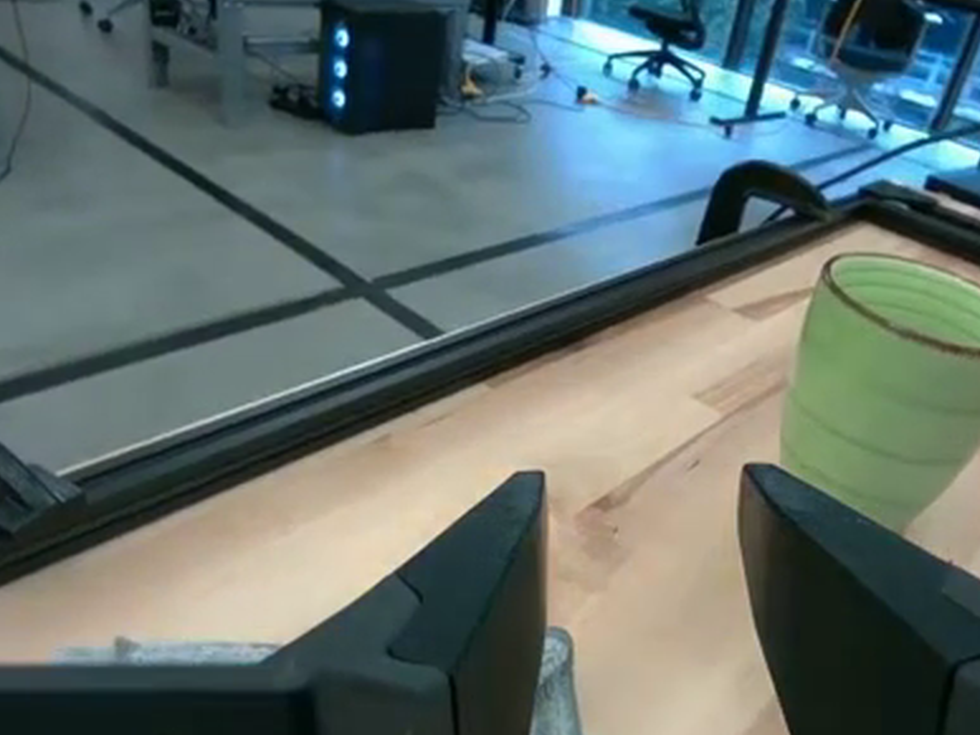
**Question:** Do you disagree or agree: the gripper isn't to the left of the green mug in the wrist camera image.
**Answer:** disagree

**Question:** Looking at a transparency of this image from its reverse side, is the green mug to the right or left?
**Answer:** left

